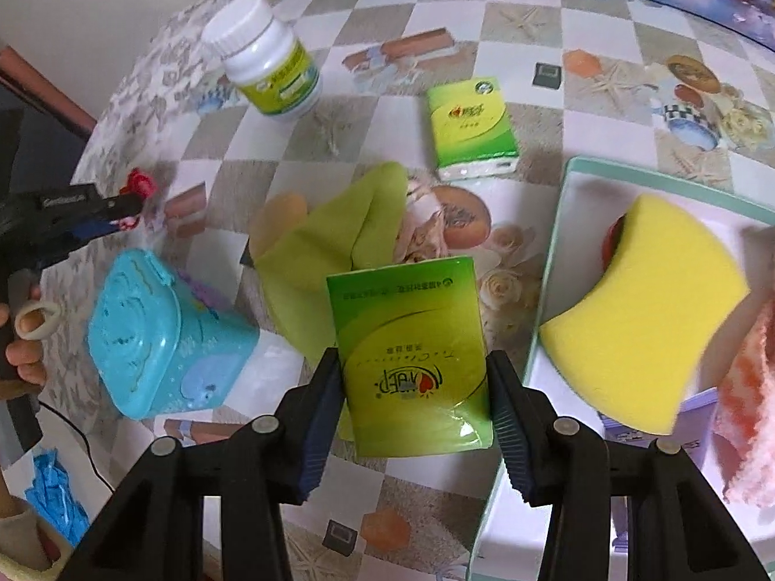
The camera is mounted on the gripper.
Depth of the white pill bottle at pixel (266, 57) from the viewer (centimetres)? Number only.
19.8

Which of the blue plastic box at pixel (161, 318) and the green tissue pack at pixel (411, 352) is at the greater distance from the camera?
blue plastic box

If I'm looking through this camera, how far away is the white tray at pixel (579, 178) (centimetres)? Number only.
18.1

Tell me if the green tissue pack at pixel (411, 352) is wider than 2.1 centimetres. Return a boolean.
True

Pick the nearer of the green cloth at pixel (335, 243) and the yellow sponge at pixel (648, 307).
yellow sponge

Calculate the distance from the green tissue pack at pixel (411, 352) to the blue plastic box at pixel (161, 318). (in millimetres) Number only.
127

